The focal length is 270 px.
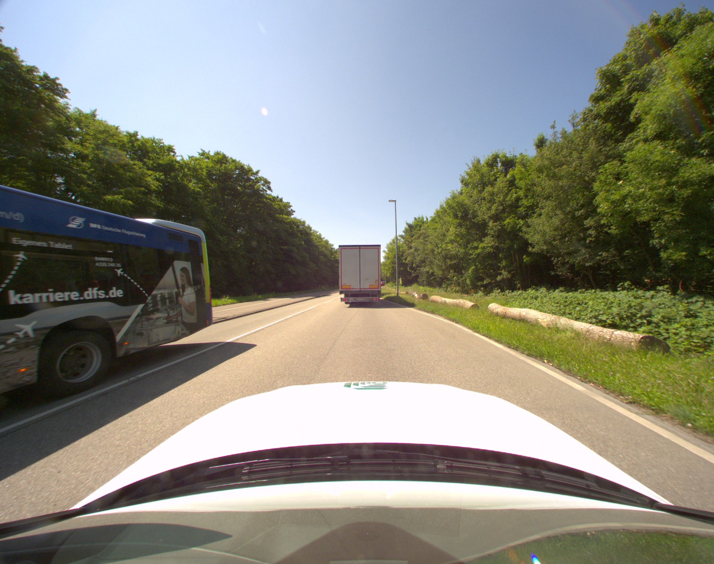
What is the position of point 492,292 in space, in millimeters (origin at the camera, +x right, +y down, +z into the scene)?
(10012, 899, 20528)

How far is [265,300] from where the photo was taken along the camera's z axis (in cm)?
2501

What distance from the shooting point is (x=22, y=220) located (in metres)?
3.53

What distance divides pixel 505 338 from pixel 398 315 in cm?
584

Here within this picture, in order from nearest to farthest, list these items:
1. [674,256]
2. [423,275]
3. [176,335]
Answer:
[176,335] < [674,256] < [423,275]

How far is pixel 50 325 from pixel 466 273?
2306cm

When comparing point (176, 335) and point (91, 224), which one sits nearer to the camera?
point (91, 224)

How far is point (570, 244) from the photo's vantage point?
1254 cm

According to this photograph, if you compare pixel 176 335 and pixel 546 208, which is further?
pixel 546 208

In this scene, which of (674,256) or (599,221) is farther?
(599,221)

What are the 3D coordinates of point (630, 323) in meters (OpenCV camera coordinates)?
(6.94, 1.11, 6.90)

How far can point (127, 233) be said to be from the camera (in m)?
5.05

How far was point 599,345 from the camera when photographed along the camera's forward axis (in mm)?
5262

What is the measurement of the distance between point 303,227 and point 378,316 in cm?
4530

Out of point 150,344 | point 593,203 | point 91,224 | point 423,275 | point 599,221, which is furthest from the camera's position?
point 423,275

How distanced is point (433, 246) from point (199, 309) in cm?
2615

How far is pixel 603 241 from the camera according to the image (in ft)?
41.3

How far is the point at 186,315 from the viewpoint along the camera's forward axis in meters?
6.38

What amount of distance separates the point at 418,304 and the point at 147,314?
43.0ft

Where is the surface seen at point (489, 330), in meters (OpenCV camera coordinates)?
(3.47, 1.33, 7.25)

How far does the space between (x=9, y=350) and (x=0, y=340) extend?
0.19 meters

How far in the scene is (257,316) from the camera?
13.9m

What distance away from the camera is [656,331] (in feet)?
19.4
